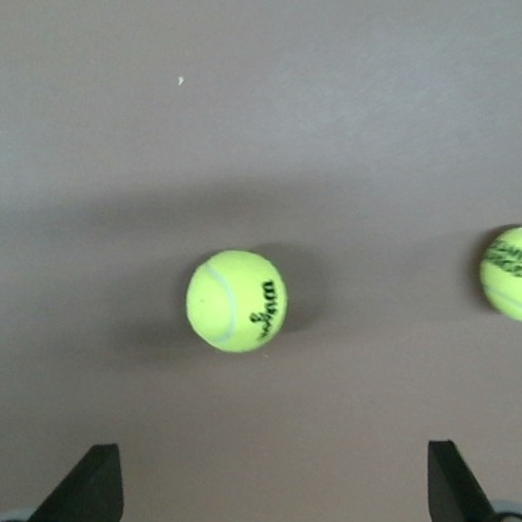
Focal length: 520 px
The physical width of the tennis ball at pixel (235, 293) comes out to 6.4 cm.
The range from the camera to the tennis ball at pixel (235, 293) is 32.6 cm.
